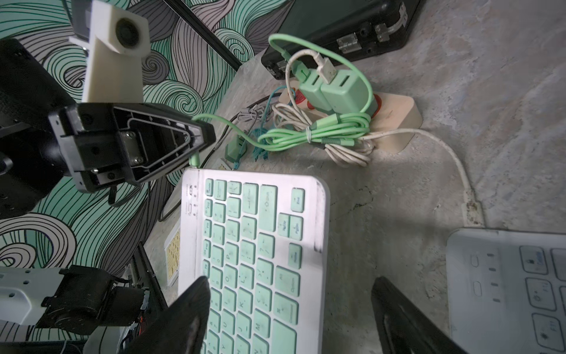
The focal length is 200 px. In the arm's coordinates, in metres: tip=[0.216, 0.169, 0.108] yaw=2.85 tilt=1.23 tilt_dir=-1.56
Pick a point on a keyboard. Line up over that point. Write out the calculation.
Keyboard: pixel (254, 219)
Where the gripper would land: (321, 296)
Error right in the picture ≈ -0.037 m
Error up in the picture ≈ 0.046 m
Picture right, in the arm's axes = (cos(yaw), sin(yaw)) = (cos(2.85), sin(2.85)) = (-0.958, 0.287)
Picture up, in the arm's axes = (-sin(yaw), cos(yaw)) = (-0.287, -0.958)
Move = error right × picture right + error up × picture up = -0.037 × (-0.958, 0.287) + 0.046 × (-0.287, -0.958) = (0.022, -0.055) m
Goal = tip + move = (0.216, 0.169) + (0.022, -0.055) = (0.238, 0.114) m
Distance to move = √(0.022² + (-0.055)²) = 0.059 m
Already lined up (within 0.02 m)? 0.059 ≥ 0.02, so no
